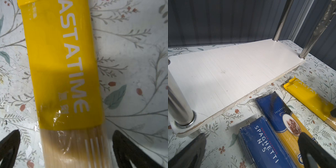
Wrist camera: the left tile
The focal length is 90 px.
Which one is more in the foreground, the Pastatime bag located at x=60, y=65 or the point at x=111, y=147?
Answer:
Comparing how far the Pastatime bag located at x=60, y=65 and the point at x=111, y=147 are from the camera, the nearer is the Pastatime bag located at x=60, y=65.
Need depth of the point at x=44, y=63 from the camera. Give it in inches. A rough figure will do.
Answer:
Relative to the camera, the point at x=44, y=63 sits at a depth of 4 in.
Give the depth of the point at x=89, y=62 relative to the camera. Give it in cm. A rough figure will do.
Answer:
The estimated depth of the point at x=89, y=62 from the camera is 10 cm.
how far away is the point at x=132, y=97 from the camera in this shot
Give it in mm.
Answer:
The distance between the lens and the point at x=132, y=97 is 126 mm.
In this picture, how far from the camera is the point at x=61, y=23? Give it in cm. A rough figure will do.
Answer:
The point at x=61, y=23 is at a depth of 9 cm.
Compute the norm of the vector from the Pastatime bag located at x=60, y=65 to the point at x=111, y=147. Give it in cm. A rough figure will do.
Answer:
Measured point to point, the Pastatime bag located at x=60, y=65 and the point at x=111, y=147 are 11 cm apart.
